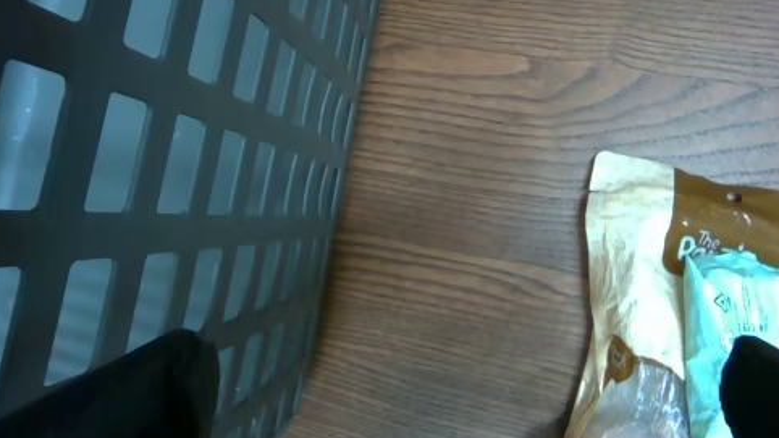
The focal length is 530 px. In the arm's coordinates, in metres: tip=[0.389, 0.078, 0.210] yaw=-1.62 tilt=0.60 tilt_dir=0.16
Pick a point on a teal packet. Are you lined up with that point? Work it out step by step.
Teal packet: at (750, 298)
Spot straight below the gripper: (509, 280)
Offset right in the image ≈ 0.116 m
Offset up in the image ≈ -0.003 m
Image right, in the arm's axes = (cos(yaw), sin(yaw)) = (cos(-1.62), sin(-1.62)) = (-0.049, -0.999)
Image up, in the arm's axes = (-sin(yaw), cos(yaw)) = (0.999, -0.049)
Move = offset right · image right + offset up · image up = 0.116 · (-0.049, -0.999) + (-0.003) · (0.999, -0.049) = (-0.009, -0.116) m
Goal = tip + move = (0.389, 0.078) + (-0.009, -0.116) = (0.380, -0.038) m
Distance to move = √((-0.009)² + (-0.116)²) = 0.116 m
Lined up (within 0.02 m)? 0.116 ≥ 0.02, so no
